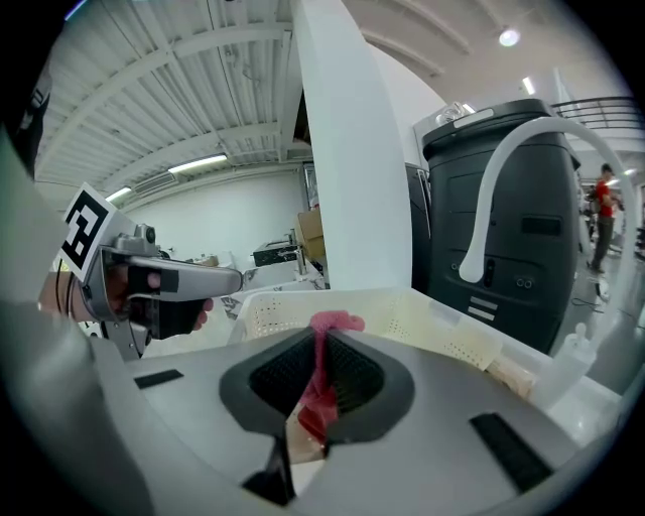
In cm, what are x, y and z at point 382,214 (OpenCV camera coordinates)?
(17.3, -12.0, 42.2)

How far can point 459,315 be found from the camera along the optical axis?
8.40 inches

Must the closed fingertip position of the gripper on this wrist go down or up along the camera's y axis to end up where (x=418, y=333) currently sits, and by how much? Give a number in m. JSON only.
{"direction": "down", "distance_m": 0.114}

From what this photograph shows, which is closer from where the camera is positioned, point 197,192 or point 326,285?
point 326,285

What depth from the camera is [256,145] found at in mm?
2575

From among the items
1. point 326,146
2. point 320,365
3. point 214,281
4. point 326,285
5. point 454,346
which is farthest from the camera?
point 326,285

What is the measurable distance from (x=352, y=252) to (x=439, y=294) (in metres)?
0.425

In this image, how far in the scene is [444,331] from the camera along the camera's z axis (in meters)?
0.219

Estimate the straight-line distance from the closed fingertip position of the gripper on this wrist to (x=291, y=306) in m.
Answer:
0.195

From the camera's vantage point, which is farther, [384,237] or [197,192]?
[197,192]

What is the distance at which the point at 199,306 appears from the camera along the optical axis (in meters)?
0.128

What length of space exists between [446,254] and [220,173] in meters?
4.444

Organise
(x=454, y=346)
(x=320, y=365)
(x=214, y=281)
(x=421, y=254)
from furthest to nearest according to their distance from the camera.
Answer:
(x=421, y=254) → (x=454, y=346) → (x=214, y=281) → (x=320, y=365)

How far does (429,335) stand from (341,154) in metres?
0.487

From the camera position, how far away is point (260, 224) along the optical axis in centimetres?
356.2

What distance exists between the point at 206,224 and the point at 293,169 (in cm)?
261.5

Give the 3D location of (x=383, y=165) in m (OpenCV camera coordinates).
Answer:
(0.176, -0.262, 0.393)

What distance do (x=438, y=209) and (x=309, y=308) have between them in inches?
22.82

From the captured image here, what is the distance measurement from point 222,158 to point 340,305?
331.0cm

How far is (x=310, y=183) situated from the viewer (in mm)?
2125

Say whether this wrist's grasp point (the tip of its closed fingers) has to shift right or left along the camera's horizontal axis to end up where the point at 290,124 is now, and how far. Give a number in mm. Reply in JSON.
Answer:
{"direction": "left", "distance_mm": 507}

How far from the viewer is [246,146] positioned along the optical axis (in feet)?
8.232

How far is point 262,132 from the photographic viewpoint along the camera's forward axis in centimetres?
203.8

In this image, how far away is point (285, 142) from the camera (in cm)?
244.6

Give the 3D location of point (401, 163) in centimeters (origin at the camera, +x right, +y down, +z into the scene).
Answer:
(24.3, -28.4, 40.2)

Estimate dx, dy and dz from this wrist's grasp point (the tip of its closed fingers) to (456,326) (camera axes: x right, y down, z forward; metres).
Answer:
(0.242, 0.074, 0.098)

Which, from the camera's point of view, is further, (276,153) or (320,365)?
(276,153)
